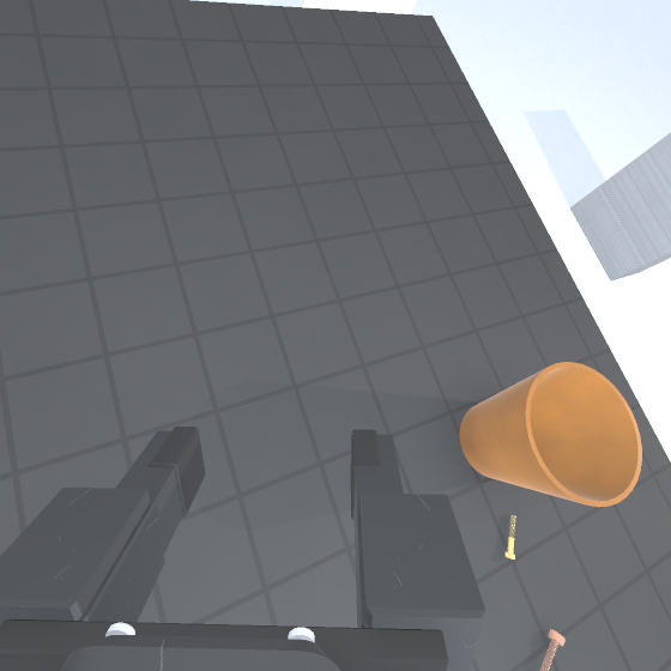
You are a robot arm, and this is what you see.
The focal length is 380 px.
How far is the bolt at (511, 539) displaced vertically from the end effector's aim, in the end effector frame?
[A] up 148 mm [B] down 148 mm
B
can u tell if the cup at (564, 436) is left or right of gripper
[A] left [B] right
B
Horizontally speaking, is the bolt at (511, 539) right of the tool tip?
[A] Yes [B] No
A
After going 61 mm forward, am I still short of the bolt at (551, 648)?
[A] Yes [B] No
B
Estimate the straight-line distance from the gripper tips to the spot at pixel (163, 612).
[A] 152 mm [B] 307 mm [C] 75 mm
A
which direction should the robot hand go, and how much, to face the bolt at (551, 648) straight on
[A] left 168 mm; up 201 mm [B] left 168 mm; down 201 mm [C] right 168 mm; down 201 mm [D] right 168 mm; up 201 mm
C
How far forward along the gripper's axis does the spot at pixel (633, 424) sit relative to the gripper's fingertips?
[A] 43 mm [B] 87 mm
B
